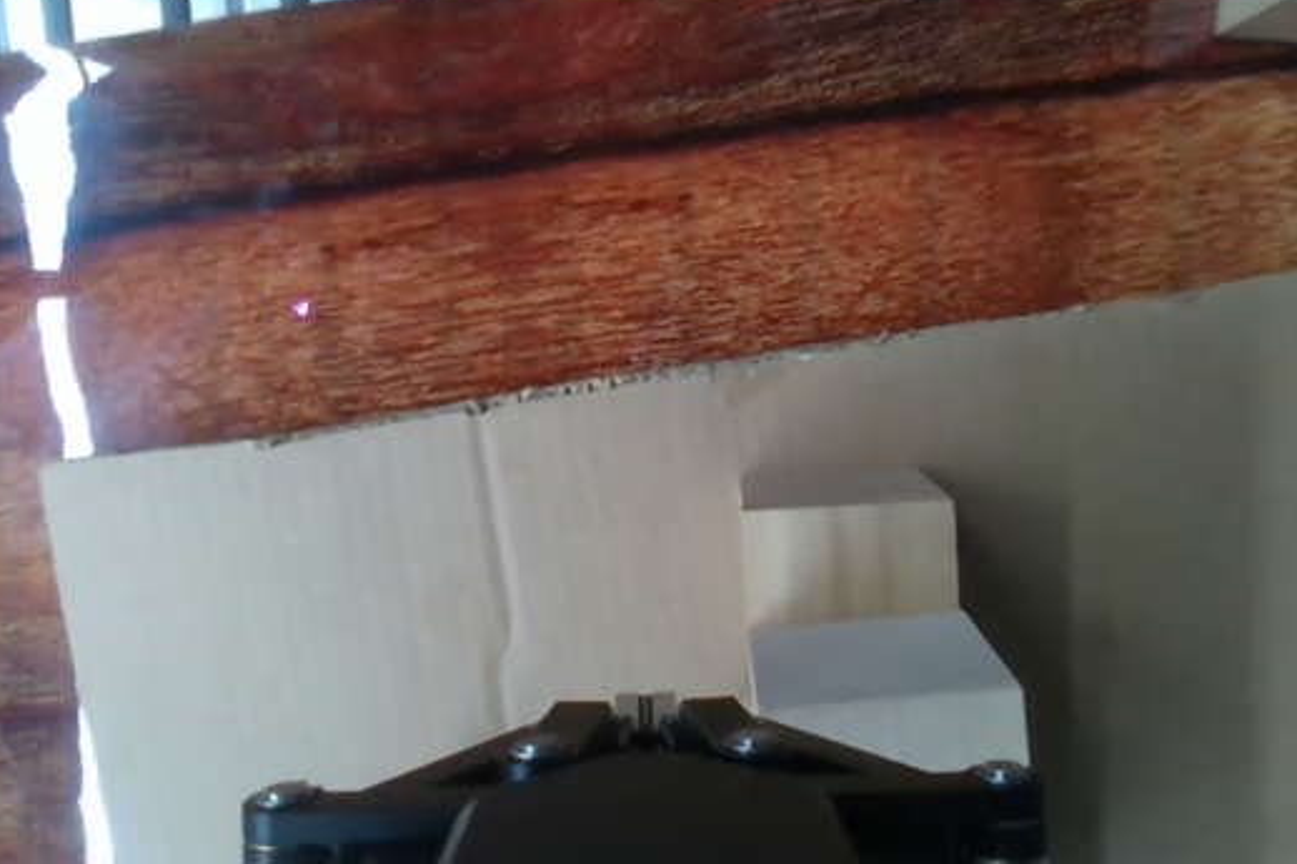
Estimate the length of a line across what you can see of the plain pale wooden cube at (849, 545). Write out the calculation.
True size ≈ 5.7 cm
Opposite edges: (741, 552), (951, 539)
Apparent size = √((951 - 741)² + (552 - 539)²) = 210 px
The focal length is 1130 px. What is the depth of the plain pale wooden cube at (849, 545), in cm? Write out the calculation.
Distance = focal length × true size / apparent size = 1130 × 5.7 / 210 = 30.7 cm
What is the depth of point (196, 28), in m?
0.371
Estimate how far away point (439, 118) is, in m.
0.371
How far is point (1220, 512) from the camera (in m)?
0.367
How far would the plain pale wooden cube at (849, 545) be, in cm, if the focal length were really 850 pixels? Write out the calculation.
Distance = focal length × true size / apparent size = 850 × 5.7 / 210 = 23.1 cm
